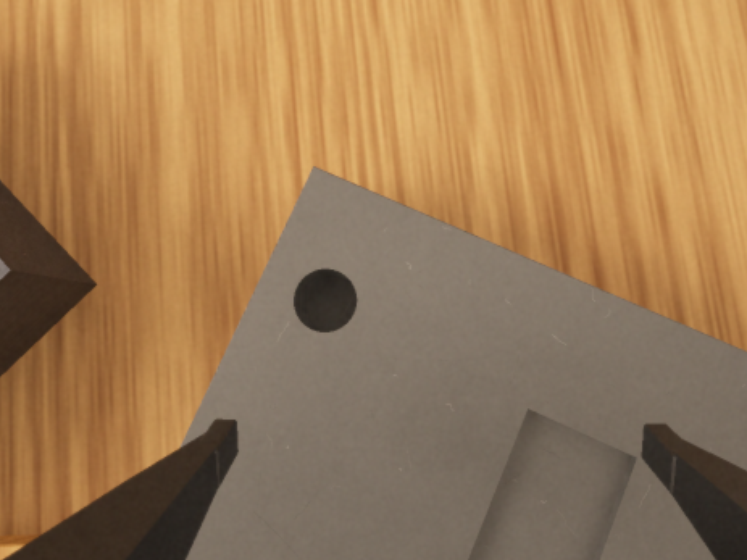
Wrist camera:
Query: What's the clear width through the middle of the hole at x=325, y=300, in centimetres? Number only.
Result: 1.9
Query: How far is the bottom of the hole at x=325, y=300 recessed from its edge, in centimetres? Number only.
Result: 2.4
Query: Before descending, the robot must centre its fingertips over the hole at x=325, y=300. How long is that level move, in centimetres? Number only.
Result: 4.8
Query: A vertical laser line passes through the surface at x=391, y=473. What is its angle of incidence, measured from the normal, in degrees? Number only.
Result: 0
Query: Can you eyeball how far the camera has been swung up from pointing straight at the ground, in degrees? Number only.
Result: 6
